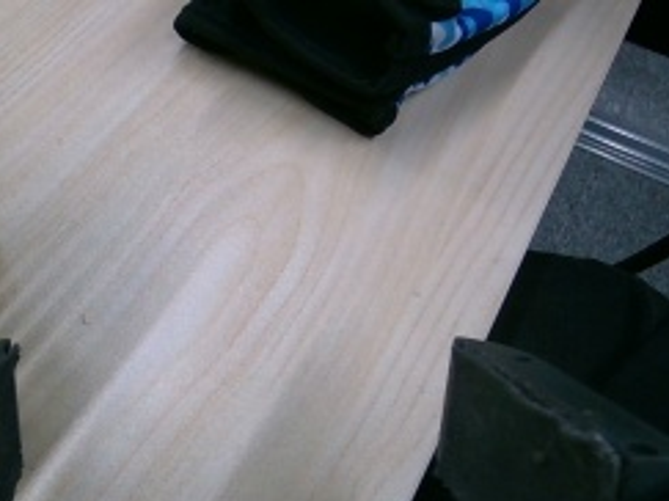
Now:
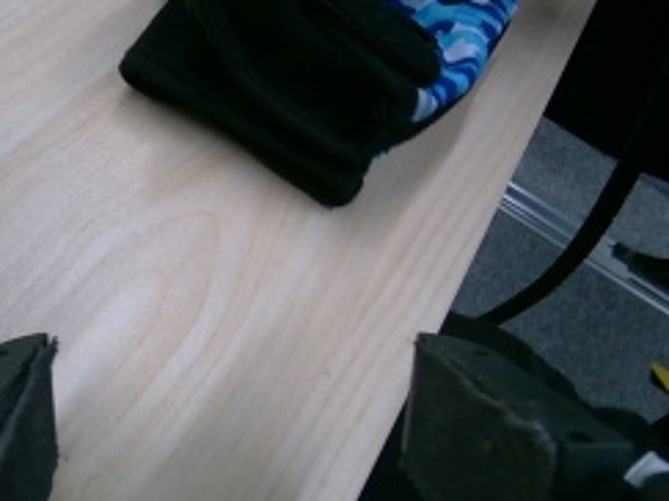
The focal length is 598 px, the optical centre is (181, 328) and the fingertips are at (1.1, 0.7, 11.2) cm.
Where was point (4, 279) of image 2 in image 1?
[118, 237]
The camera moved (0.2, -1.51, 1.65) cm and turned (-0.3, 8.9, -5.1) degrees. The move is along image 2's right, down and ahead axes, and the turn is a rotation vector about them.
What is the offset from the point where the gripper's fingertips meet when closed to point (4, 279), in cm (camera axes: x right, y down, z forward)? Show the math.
In image 1: (118, 237)
Lens distortion: small
Corrected for the turn = (118, 237) rotated by (0.3, -8.9, 5.1) degrees = (31, 222)
Parallax in y = 222 - 279 = -57 px
Pixels from centre = 222 - 328 = -106 px
Depth = (focal length · move down - pixels from centre · move ahead) / parallax = (598 · (-1.51) - (-106) · 1.65) / (-57) = (-902.98 - (-174.9)) / (-57) = -728.08 / (-57) = 12.8 cm
Right of the camera = (x - centre x) · depth / focal length = (4 - 181) · 12.8 / 598 = -3.8 cm
Down from the camera = (y - centre y) · depth / focal length = (279 - 328) · 12.8 / 598 = -1.0 cm
Offset = (right, down, depth) - fingertips = (-3.8, -1.0, 12.8) - (1.1, 0.7, 11.2) = (-4.9, -1.7, 1.6) cm
Would the fingertips close on that exact spot? no
